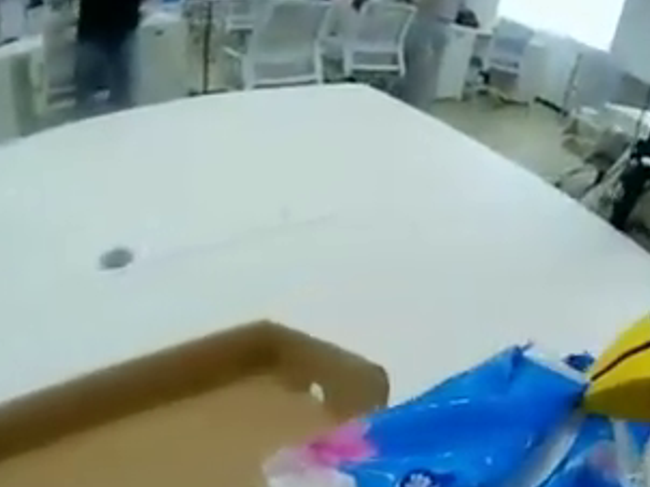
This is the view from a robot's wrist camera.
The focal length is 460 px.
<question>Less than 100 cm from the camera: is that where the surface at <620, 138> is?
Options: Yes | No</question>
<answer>No</answer>
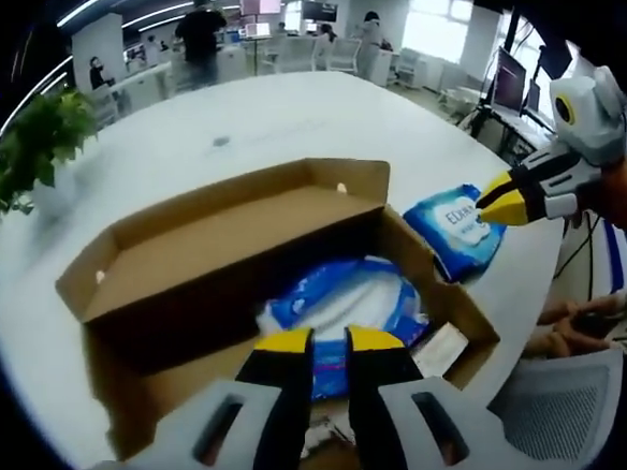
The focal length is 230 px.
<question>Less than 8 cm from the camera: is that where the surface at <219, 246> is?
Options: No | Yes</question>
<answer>No</answer>
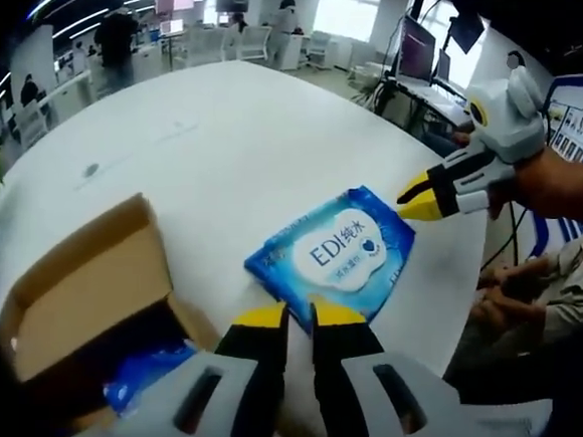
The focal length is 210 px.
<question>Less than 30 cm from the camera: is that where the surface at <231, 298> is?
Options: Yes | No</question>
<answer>Yes</answer>
